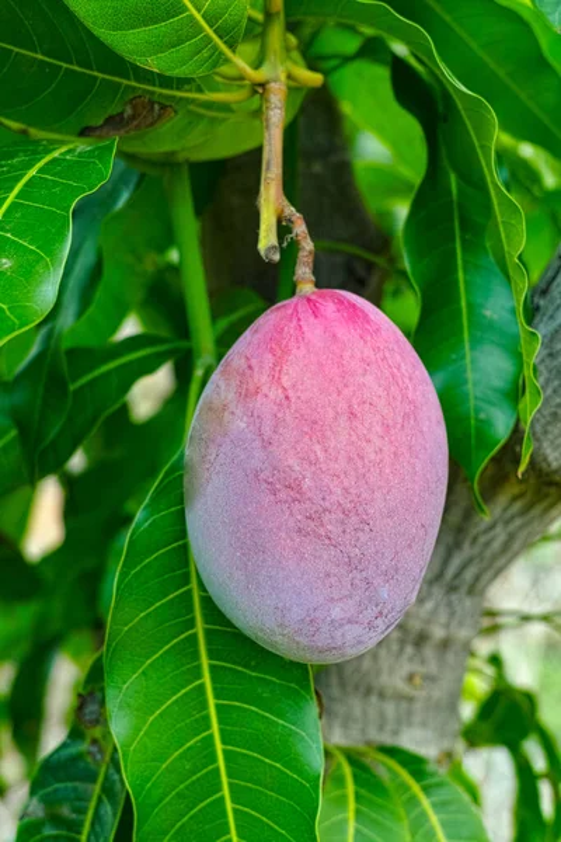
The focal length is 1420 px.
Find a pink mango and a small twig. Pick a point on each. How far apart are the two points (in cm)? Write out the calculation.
Pink mango: at (316, 477), depth ≈ 43.0 cm
Small twig: at (275, 191), depth ≈ 44.7 cm
Offset across the image ≈ 9.0 cm
Depth offset = 44.7 - 43.0 = 1.7 cm
Straight-line distance = √(offset across the image² + depth offset²) = √(9.0² + 1.7²) = 9.2 cm
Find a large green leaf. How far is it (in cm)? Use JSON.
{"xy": [459, 285], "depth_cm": 53.9}
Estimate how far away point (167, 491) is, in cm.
50.6
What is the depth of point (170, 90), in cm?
48.1
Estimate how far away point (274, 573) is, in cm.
43.5
